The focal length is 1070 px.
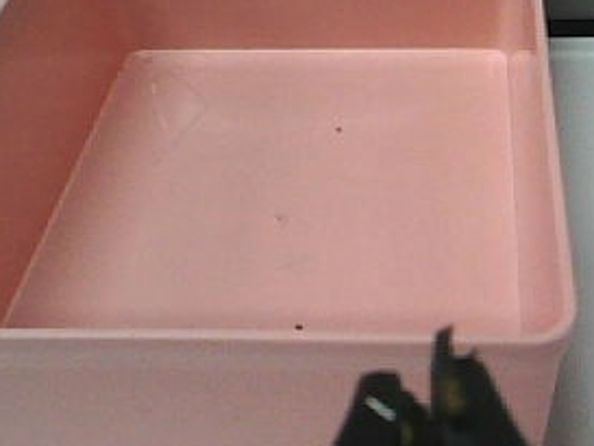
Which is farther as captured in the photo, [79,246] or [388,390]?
[79,246]

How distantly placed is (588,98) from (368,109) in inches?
4.62

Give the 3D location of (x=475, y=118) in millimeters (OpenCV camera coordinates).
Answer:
(92, -54, 547)

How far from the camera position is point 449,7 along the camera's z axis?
22.77 inches

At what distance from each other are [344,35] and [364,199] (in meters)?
0.130

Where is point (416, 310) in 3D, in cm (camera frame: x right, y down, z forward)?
(5.1, 3.7, 45.2)

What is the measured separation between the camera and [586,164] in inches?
20.32

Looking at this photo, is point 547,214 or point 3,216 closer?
point 547,214

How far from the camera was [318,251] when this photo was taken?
485 mm

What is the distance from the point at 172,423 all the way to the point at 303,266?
0.141 meters

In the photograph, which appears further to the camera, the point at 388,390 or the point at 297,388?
the point at 297,388

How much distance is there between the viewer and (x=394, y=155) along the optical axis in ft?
1.740

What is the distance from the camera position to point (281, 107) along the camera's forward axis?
0.570 m

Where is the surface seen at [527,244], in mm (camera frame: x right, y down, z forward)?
(93, 9, 427)

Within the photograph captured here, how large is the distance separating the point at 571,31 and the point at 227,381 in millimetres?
371

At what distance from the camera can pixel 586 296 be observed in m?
0.451

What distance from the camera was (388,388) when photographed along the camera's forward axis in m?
0.121

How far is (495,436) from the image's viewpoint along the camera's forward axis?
96 mm

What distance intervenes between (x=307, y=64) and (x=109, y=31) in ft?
0.356

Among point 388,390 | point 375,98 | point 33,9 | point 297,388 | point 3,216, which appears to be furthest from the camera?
point 375,98

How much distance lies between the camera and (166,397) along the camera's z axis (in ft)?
1.120

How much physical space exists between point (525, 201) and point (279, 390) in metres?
0.152

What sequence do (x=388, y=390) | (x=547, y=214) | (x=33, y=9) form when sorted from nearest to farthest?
1. (x=388, y=390)
2. (x=547, y=214)
3. (x=33, y=9)
